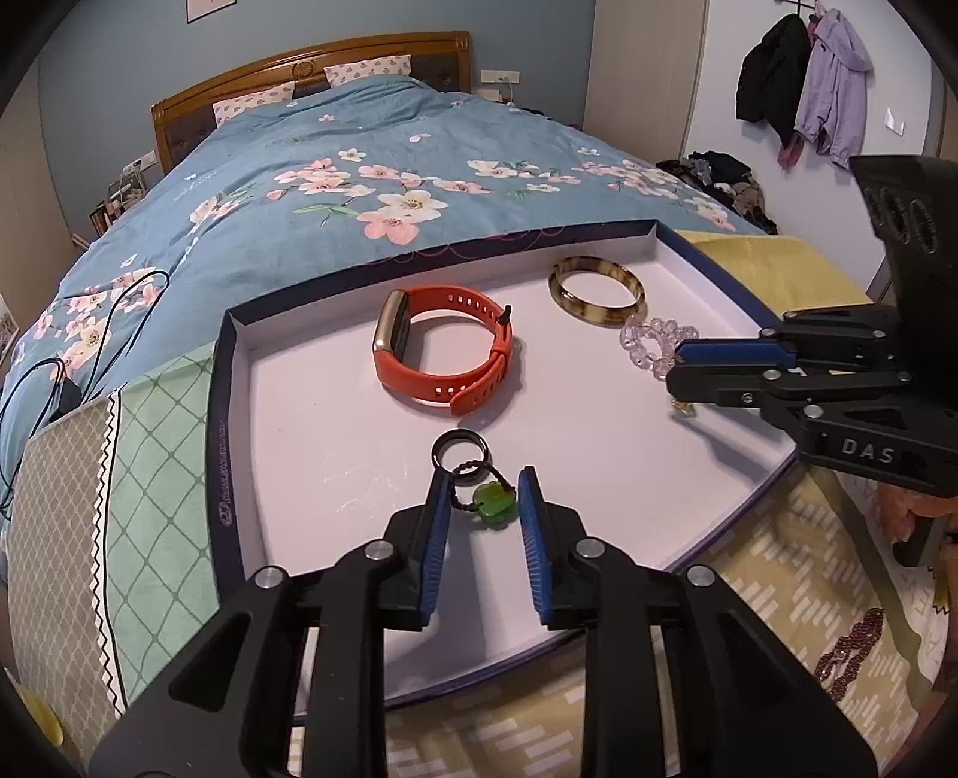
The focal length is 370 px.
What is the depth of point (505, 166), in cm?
69.7
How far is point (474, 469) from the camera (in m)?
0.140
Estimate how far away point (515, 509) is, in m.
0.132
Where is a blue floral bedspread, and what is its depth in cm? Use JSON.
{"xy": [370, 169], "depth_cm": 58.4}
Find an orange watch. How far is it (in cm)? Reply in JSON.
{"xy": [467, 390], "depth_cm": 14.7}
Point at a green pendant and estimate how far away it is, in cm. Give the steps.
Position in the image: (494, 501)
Opposite edges: (486, 520), (498, 482)
Apparent span = √((498 - 486)² + (520 - 482)²) = 40 px
Actual span ≈ 1.4 cm
Depth = focal length · actual span / apparent span = 370 · 1.4 / 40 = 12.9 cm
